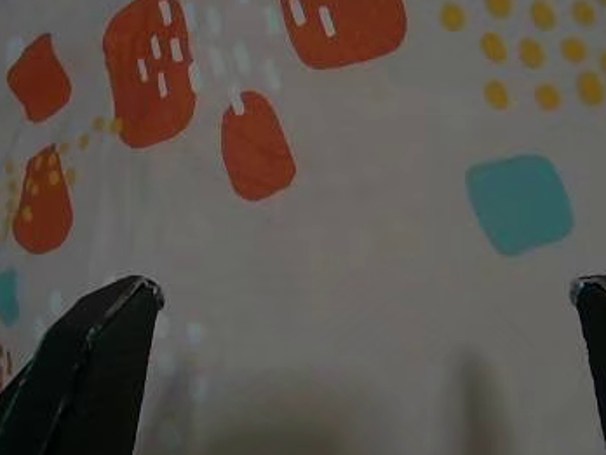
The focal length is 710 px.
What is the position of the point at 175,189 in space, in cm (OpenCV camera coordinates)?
(-3.7, -1.1, 20.5)

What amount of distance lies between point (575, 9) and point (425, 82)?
0.159 ft

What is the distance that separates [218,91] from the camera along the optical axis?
7.99 inches

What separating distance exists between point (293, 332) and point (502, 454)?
0.064 m

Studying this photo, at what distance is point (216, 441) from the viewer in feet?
0.636

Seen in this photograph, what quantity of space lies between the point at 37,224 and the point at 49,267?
0.054 ft

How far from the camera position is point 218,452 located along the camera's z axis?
0.194 m

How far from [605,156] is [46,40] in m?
0.179

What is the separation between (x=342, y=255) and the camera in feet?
0.628

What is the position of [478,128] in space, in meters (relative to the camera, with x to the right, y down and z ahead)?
(0.047, -0.027, 0.190)

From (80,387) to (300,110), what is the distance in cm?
12.9

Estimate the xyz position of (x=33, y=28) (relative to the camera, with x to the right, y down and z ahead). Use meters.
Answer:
(-0.091, -0.067, 0.239)

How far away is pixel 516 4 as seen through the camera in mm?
195

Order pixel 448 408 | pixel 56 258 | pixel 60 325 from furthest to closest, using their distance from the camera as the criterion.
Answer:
pixel 56 258 → pixel 448 408 → pixel 60 325

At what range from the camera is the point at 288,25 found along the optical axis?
20.0 centimetres

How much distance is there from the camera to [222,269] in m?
0.198

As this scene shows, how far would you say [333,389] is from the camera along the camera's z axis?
0.189m

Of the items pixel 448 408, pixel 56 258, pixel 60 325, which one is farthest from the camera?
pixel 56 258

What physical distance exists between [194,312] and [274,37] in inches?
3.19

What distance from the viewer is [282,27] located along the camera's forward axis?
0.656 ft

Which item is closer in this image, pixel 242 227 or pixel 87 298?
pixel 87 298

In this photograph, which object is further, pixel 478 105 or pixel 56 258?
pixel 56 258
